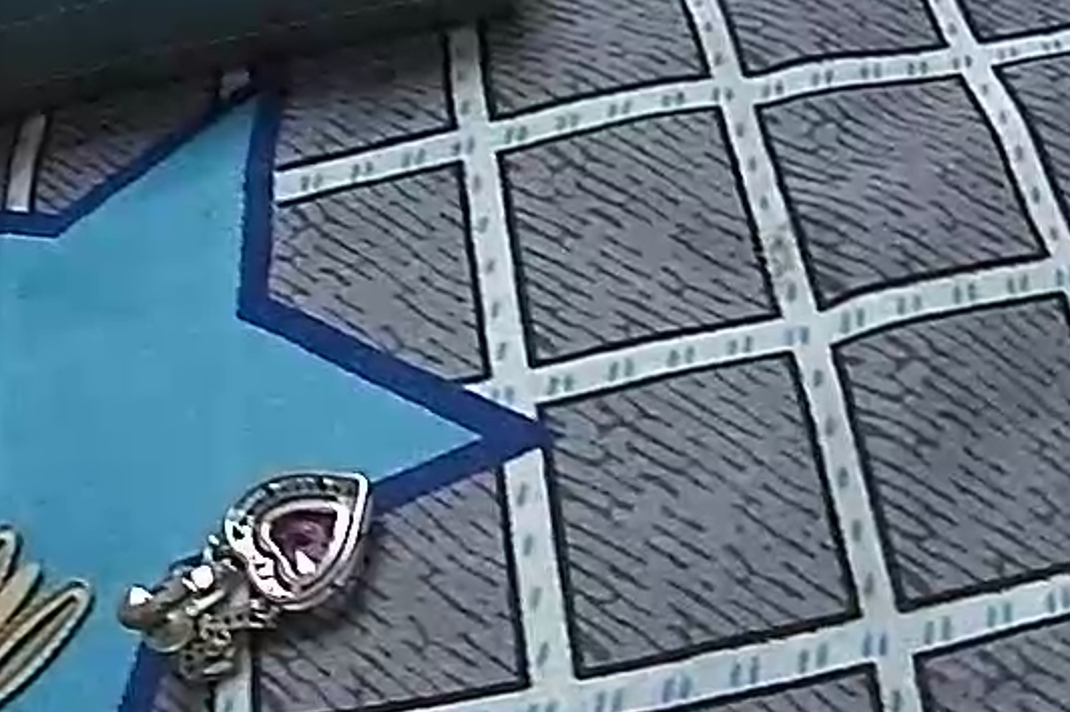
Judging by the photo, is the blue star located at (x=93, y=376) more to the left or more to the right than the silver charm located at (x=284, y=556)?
left
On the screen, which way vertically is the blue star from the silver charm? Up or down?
up
